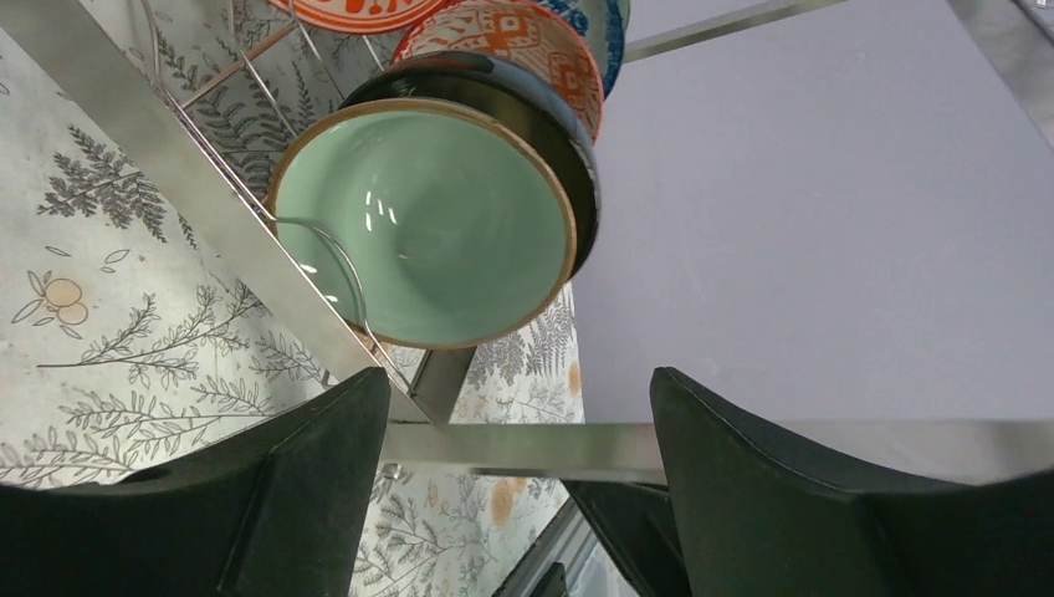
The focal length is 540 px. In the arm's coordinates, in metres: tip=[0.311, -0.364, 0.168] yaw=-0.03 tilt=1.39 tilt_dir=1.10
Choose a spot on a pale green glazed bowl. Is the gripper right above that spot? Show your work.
Pale green glazed bowl: at (436, 198)
Where the gripper would land: (163, 383)
Gap right in the picture ~ 0.048 m
Gap up in the picture ~ 0.081 m
Picture right, in the arm's axes = (cos(yaw), sin(yaw)) = (cos(-0.03), sin(-0.03)) = (1.000, -0.030)
Picture up, in the arm's axes = (-sin(yaw), cos(yaw)) = (0.030, 1.000)
Move = gap right * picture right + gap up * picture up = 0.048 * (1.000, -0.030) + 0.081 * (0.030, 1.000) = (0.050, 0.080) m
New position = tip + move = (0.311, -0.364) + (0.050, 0.080) = (0.361, -0.284) m
Distance to move = sqrt(0.050**2 + 0.080**2) = 0.094 m
Lined up (within 0.02 m)? 0.094 >= 0.02, so no
